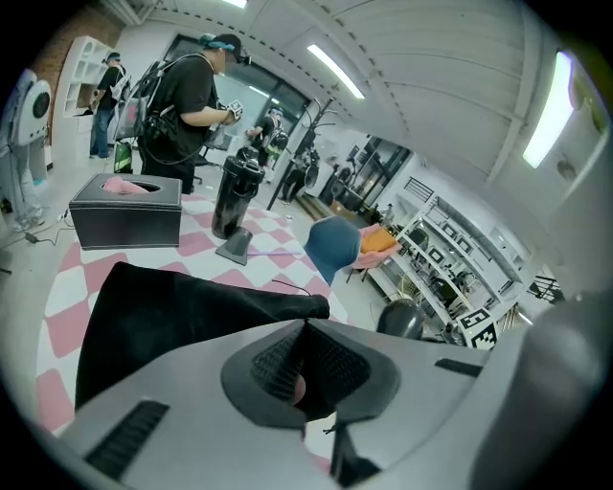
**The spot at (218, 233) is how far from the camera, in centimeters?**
31.9 cm

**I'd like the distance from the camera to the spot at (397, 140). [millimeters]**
2569 mm

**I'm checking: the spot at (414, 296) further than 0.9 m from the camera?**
Yes

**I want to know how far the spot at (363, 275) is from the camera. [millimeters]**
2301 mm

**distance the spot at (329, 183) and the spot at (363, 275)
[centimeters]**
265.6 cm

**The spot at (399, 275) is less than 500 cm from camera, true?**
Yes

